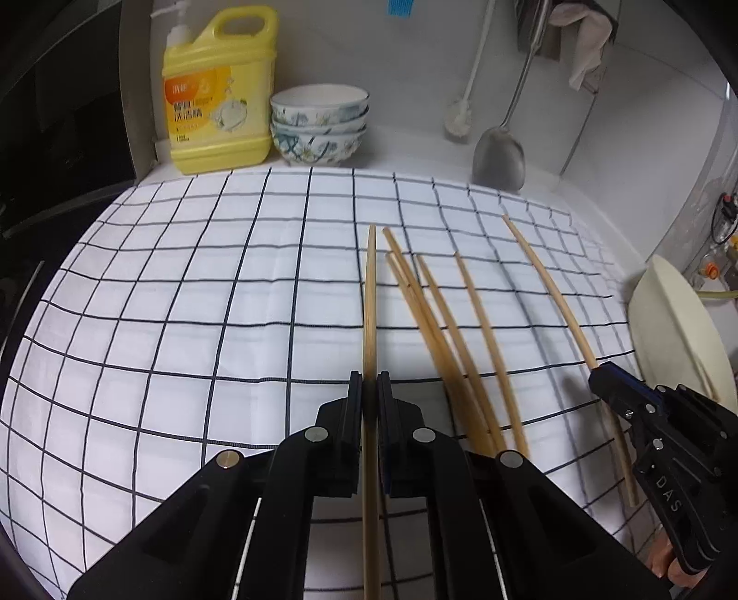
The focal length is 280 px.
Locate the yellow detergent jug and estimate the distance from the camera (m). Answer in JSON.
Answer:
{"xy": [217, 93], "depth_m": 0.214}

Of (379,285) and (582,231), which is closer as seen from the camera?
(379,285)

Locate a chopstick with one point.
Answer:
(370, 296)

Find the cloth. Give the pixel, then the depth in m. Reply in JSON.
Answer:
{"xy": [208, 300], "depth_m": 0.179}

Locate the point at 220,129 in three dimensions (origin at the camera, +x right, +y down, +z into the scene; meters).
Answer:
(-0.175, -0.211, 0.252)

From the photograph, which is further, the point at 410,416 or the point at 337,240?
the point at 337,240

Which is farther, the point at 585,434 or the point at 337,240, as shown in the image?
the point at 337,240

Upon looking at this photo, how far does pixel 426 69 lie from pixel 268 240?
0.337m

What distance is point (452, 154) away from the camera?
1.320 feet

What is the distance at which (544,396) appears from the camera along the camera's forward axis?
0.172 meters

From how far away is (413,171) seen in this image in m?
0.368

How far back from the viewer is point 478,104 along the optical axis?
0.334 meters

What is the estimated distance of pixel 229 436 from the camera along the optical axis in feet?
0.416

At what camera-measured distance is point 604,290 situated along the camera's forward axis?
0.885 feet

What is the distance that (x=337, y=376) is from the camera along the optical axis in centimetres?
16.2

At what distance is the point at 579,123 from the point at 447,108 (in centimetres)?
30.2

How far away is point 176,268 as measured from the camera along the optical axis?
0.629ft

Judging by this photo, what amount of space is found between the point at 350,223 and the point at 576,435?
0.265m

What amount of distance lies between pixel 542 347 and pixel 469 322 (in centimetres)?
7.0

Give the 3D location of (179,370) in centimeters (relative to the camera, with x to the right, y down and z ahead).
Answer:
(-11.7, 3.8, 14.3)
